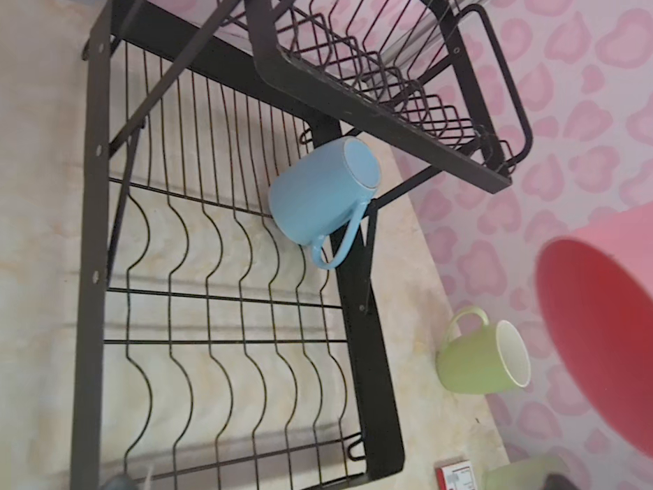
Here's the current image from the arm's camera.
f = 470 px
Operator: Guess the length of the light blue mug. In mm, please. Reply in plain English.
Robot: The true length of the light blue mug, not its pixel size, is 122 millimetres.
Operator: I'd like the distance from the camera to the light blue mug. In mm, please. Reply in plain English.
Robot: From the look of it, the light blue mug is 469 millimetres from the camera.
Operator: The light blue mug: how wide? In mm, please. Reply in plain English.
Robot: The estimated width of the light blue mug is 86 millimetres.
